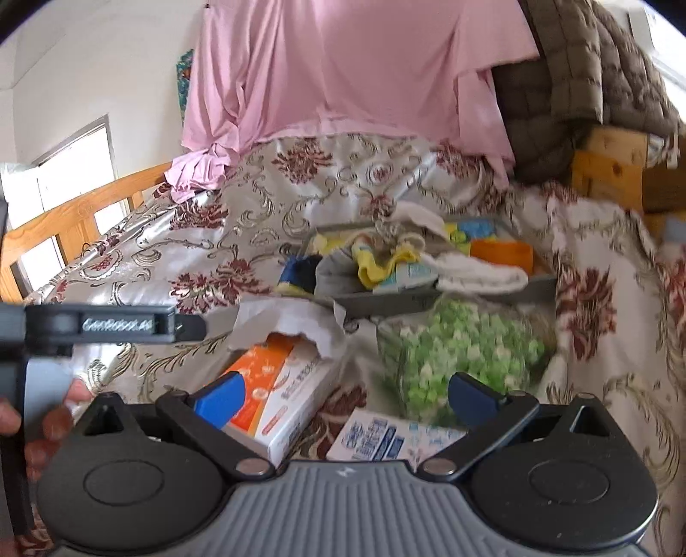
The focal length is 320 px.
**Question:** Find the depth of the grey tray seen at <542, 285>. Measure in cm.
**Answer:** 33.4 centimetres

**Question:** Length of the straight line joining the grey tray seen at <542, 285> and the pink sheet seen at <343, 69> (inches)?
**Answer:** 36.9 inches

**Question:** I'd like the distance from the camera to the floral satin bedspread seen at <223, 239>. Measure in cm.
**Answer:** 58.7 centimetres

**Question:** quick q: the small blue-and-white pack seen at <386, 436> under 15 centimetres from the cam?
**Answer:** no

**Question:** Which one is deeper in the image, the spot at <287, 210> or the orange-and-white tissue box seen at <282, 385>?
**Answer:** the spot at <287, 210>

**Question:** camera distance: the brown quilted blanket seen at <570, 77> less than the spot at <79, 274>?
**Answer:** no

